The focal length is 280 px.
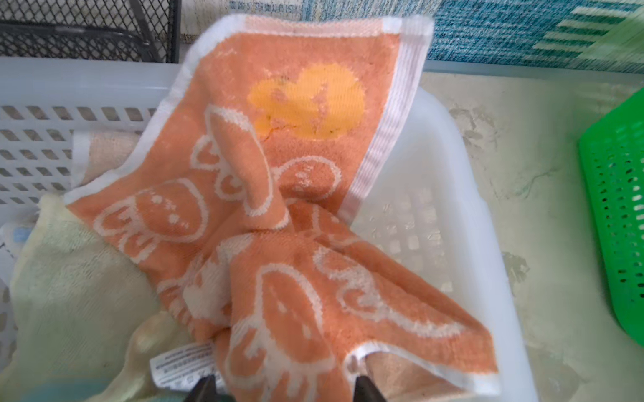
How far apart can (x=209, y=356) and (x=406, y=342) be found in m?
0.090

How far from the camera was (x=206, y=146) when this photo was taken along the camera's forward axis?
0.446 feet

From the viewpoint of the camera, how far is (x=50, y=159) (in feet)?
0.446

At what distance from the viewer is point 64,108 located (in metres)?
0.117

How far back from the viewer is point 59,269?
0.139 m

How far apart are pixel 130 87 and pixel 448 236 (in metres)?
0.156

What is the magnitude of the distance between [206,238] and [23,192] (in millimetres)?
119

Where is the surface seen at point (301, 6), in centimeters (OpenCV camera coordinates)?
(-2.0, -16.6, 25.7)

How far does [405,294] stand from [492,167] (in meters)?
0.223

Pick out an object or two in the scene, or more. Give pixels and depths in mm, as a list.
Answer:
- orange towel [291, 168]: 171 mm
- pale yellow towel [74, 290]: 136 mm

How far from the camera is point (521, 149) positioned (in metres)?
0.303

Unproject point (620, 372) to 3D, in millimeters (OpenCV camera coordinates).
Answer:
(236, 129, 259)

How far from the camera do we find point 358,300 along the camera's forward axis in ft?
0.391

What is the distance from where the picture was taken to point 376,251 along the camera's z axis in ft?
0.490

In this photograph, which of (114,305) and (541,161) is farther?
(541,161)

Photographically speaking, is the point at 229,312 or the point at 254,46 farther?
the point at 229,312

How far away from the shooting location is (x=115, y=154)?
0.124m
